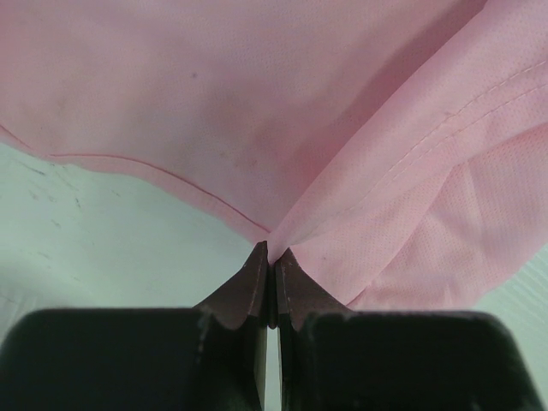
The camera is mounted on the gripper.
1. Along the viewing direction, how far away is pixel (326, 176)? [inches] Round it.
6 in
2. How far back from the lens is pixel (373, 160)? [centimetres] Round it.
15 cm
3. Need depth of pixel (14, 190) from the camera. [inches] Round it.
9 in
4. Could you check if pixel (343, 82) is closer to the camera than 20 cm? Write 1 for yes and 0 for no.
1
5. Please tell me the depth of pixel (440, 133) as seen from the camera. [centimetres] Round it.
15 cm
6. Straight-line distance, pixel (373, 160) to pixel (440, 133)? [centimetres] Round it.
3 cm
